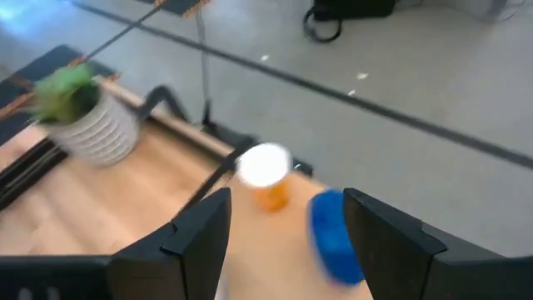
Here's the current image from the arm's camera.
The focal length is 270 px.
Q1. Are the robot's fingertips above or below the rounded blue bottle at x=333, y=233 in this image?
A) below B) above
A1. B

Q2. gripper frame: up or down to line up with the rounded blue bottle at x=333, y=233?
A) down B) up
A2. A

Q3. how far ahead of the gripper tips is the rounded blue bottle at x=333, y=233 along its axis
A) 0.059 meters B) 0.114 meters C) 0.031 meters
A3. A

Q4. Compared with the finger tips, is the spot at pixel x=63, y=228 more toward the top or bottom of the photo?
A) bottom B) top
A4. A

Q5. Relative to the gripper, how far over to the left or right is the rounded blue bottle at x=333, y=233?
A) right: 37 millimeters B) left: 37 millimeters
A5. A

